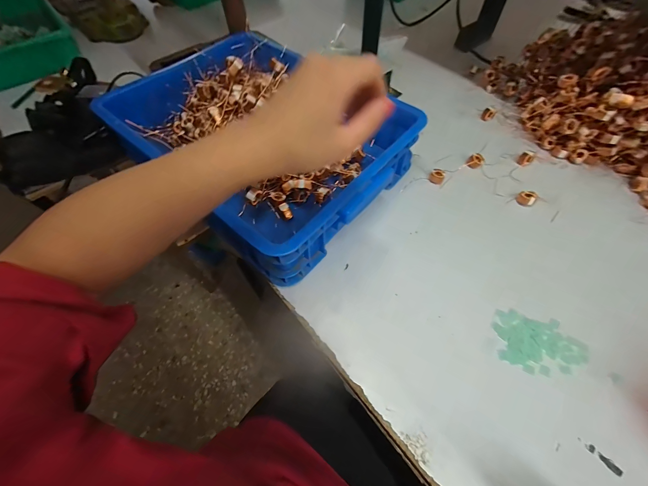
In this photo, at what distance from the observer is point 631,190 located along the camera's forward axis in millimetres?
459

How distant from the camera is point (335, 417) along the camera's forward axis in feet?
1.31

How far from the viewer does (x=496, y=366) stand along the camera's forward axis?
32.6cm

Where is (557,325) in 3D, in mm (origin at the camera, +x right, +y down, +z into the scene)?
(296, 105, 353)

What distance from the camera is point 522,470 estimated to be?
27.9cm

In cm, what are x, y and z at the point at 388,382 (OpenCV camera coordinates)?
(7.5, 16.2, 32.1)

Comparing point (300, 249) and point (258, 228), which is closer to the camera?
point (300, 249)

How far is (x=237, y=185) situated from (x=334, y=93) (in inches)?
3.82

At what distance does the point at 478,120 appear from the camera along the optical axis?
0.56 m

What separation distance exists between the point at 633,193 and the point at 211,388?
1175 millimetres

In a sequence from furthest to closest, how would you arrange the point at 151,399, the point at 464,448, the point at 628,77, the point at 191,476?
the point at 151,399
the point at 628,77
the point at 464,448
the point at 191,476

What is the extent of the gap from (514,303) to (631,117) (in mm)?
340

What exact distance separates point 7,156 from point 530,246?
0.85 m

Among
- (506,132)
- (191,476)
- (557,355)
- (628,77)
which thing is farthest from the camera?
(506,132)

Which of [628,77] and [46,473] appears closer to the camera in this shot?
[46,473]

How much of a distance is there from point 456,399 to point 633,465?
168mm

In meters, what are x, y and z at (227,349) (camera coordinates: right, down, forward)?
(-0.352, 0.388, 1.016)

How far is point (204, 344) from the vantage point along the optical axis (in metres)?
1.03

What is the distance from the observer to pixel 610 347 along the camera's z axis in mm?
338

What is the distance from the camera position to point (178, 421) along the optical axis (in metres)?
0.90

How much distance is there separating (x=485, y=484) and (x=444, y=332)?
14.6cm

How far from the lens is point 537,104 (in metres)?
0.50

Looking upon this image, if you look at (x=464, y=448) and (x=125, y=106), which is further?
(x=125, y=106)
